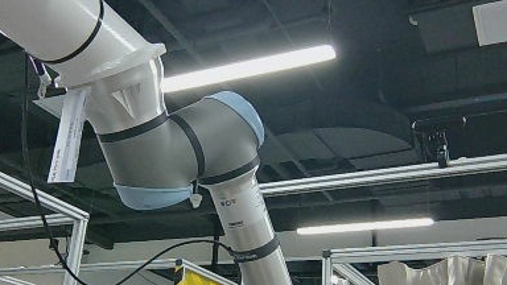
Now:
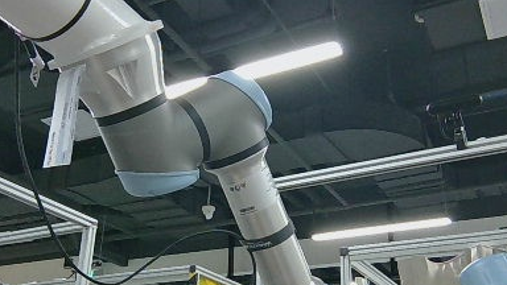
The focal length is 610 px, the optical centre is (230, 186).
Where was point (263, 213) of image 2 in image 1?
[251, 227]
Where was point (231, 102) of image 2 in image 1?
[226, 123]
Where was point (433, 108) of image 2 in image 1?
[419, 127]
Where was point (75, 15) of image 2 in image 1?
[85, 41]
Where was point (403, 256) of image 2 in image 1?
[383, 262]
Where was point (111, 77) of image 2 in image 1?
[115, 98]
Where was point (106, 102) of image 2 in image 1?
[108, 120]
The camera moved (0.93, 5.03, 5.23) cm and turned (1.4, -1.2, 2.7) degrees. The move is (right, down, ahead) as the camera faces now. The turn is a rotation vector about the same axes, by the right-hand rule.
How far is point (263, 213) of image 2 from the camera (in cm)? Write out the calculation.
In image 1: (251, 227)
Lens distortion: small
Corrected for the turn = (251, 227) rotated by (-1.4, 1.2, -2.7) degrees = (266, 241)
Disparity in y = 241 - 213 = 28 px
Pixels from centre = 241 - 186 = 55 px
Depth = (focal length * move down - pixels from centre * move ahead) / disparity = (610 * 5.03 - 55 * 5.23) / 28 = (3068.3 - 287.65) / 28 = 2780.65 / 28 = 99.3 cm
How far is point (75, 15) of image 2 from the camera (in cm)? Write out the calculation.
In image 1: (85, 41)
Lens distortion: small
Corrected for the turn = (85, 41) rotated by (-1.4, 1.2, -2.7) degrees = (93, 64)
Disparity in y = 64 - 15 = 49 px
Pixels from centre = 64 - 186 = -122 px
Depth = (focal length * move down - pixels from centre * move ahead) / disparity = (610 * 5.03 - (-122) * 5.23) / 49 = (3068.3 - (-638.06)) / 49 = 3706.36 / 49 = 75.6 cm
